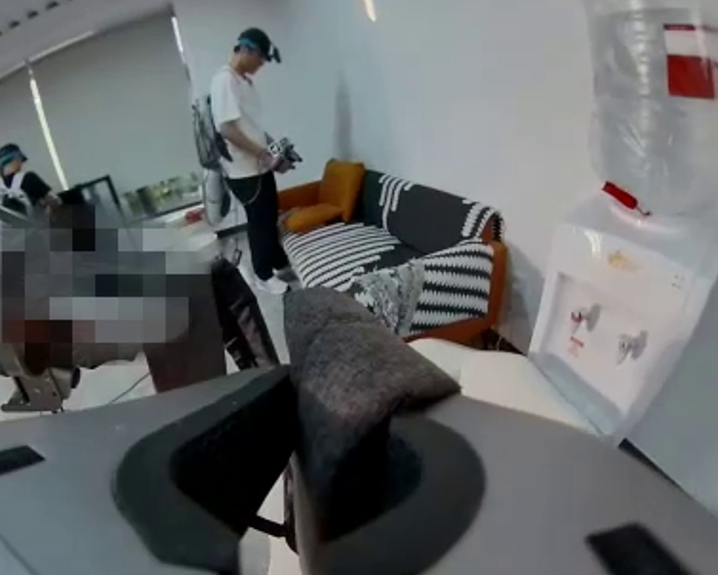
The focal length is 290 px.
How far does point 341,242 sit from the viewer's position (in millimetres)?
1499

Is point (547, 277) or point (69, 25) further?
point (69, 25)

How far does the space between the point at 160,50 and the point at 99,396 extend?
115.18 inches

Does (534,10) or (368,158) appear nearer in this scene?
(534,10)

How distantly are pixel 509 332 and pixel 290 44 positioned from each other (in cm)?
276.2

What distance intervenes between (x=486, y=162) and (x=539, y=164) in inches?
8.23

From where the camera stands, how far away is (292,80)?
2.092 meters

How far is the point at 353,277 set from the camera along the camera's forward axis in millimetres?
1205

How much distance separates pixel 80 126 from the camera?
1671 mm

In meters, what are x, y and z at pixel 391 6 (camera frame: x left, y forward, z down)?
(-0.196, 0.871, -1.171)

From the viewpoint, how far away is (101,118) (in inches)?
68.47

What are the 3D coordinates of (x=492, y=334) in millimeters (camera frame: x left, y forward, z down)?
(-569, 1230, 210)

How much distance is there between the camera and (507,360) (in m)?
0.648

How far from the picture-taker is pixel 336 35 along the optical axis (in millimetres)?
1311

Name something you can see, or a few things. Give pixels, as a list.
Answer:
- folded grey strap [349,389]

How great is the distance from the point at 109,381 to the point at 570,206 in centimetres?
215.1

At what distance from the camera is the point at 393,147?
1.364 metres

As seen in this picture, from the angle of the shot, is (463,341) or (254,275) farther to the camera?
(254,275)
